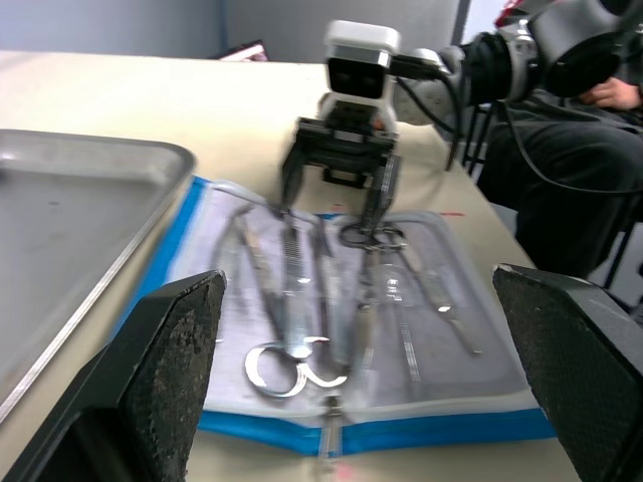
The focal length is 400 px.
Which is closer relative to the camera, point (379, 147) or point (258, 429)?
point (258, 429)

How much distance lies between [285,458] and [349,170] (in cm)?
21.6

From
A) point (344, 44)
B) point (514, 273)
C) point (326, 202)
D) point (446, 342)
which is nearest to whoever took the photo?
point (514, 273)

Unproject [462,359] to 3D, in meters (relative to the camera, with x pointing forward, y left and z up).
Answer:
(0.188, -0.067, -0.057)

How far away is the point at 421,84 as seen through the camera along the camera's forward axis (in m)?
0.322

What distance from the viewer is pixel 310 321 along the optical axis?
201 mm

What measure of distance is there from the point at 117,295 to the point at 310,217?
0.135m

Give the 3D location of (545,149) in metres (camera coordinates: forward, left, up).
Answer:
(0.847, -0.482, 0.200)

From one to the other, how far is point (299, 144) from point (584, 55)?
24.4 centimetres

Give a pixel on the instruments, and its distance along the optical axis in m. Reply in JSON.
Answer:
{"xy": [300, 321], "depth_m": 0.200}

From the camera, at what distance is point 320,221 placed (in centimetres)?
28.3

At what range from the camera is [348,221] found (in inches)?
11.24

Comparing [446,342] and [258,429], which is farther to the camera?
[446,342]

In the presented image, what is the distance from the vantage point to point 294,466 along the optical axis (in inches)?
5.84

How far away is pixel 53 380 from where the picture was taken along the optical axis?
0.568 ft

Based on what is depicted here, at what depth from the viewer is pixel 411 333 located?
7.88 inches

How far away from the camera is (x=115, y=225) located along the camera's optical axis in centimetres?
27.1

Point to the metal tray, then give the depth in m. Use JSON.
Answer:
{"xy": [70, 202], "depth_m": 0.296}

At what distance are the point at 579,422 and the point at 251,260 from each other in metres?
0.193
